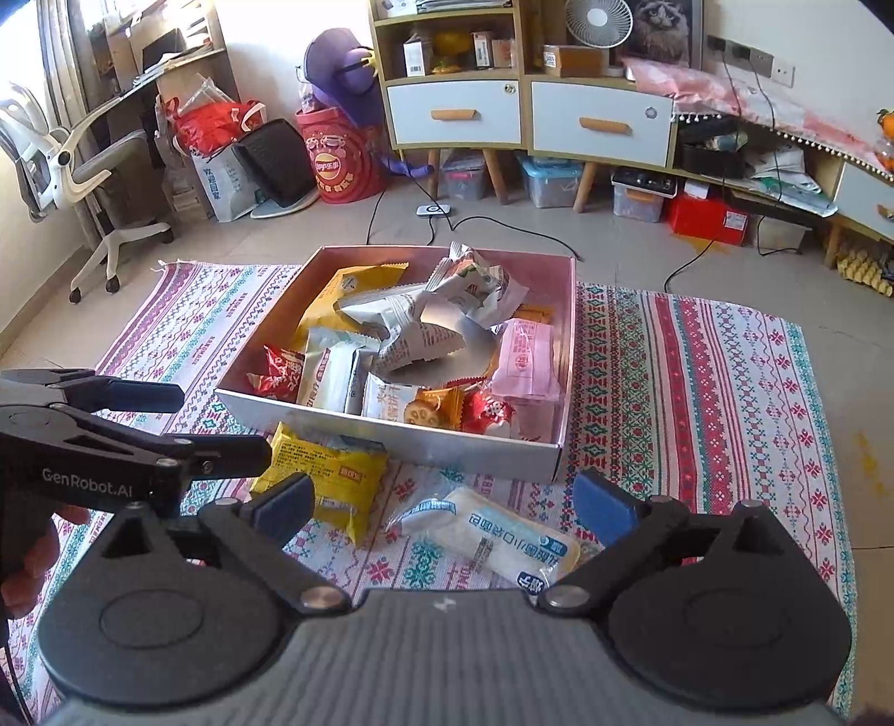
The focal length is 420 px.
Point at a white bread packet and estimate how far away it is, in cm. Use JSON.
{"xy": [389, 313], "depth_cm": 30.1}
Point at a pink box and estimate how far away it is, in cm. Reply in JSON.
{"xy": [551, 278], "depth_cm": 36.1}
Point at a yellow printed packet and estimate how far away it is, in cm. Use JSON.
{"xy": [346, 477], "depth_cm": 24.2}
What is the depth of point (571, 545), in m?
0.210
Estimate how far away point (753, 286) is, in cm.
85.0
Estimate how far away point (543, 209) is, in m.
1.138
